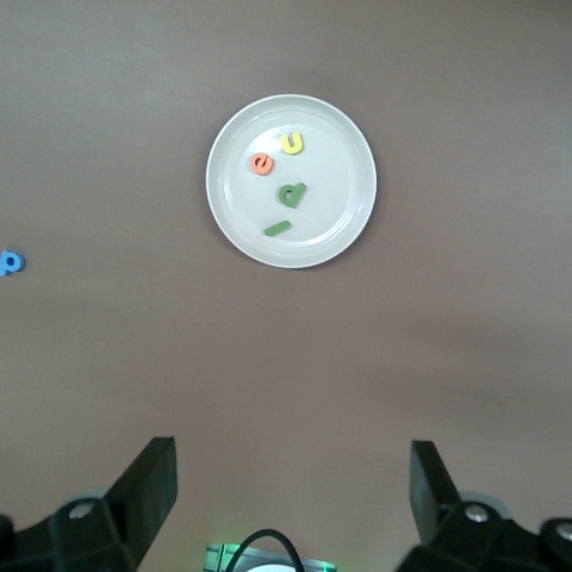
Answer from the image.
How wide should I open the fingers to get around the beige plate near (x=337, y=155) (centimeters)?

Roughly 20.0 cm

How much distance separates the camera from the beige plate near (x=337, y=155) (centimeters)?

Roughly 54.9 cm

